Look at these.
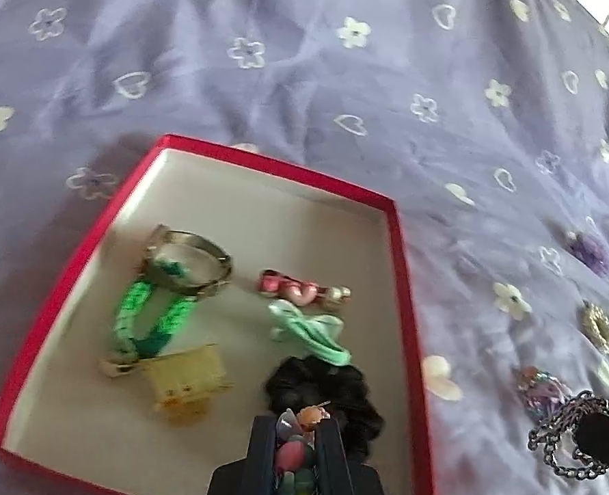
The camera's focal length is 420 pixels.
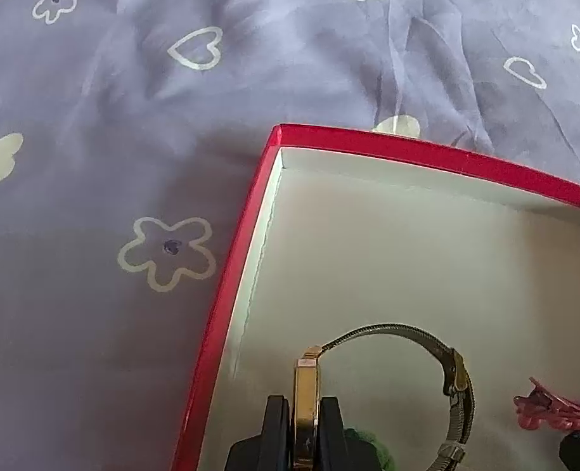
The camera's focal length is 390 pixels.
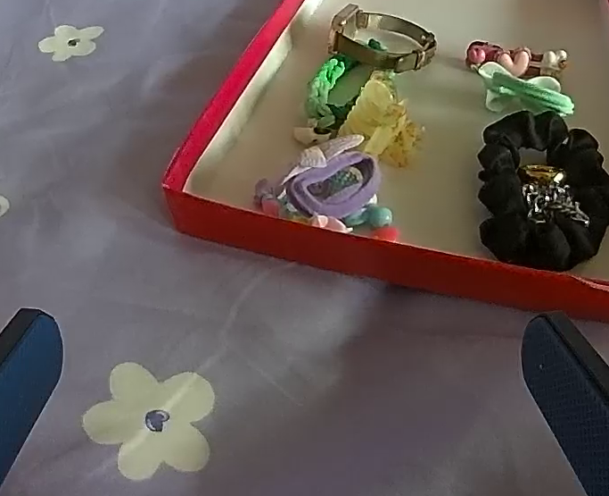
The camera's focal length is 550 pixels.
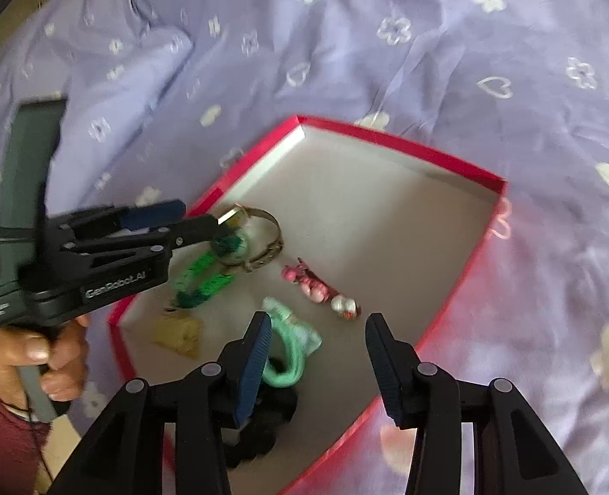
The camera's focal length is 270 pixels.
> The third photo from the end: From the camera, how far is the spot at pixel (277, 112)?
9 inches
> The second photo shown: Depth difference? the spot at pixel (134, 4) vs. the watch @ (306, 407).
5 inches
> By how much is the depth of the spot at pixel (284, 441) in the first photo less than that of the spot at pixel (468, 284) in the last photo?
1 inch
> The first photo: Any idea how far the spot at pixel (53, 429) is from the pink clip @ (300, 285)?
7 inches
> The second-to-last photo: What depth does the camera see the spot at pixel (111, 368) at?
7 inches
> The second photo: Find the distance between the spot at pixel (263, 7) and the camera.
9 inches
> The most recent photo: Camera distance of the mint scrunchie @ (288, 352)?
6 inches
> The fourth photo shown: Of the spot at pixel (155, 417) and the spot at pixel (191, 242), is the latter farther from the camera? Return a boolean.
true
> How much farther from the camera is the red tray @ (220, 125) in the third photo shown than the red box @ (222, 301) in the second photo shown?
5 inches
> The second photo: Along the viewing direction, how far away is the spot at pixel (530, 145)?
9 inches
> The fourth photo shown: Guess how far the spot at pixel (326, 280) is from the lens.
7 inches
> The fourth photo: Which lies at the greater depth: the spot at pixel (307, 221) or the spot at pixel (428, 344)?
the spot at pixel (307, 221)
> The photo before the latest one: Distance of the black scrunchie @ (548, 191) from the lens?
8 inches
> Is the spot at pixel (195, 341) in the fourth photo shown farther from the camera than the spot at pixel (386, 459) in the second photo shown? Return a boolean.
true
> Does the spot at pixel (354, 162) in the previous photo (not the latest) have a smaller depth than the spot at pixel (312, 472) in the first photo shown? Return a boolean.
false
